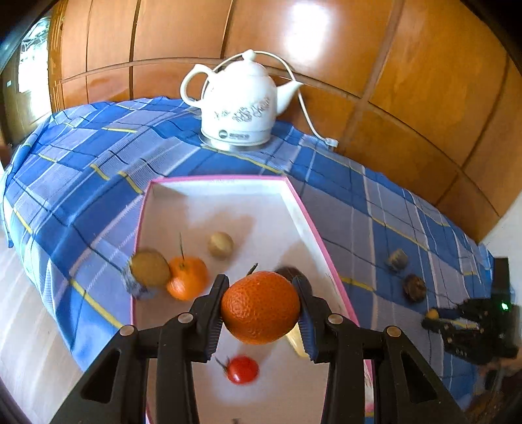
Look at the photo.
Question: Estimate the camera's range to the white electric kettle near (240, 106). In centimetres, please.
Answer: 29.6 centimetres

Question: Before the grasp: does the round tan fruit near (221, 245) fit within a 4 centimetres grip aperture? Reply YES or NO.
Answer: YES

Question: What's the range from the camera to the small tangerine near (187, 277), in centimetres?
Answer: 15.1 centimetres

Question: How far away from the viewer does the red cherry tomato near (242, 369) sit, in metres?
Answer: 0.120 metres

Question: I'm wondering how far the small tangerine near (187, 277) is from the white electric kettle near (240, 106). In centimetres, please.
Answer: 28.7 centimetres

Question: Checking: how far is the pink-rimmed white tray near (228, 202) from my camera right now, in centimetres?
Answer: 26.0 centimetres

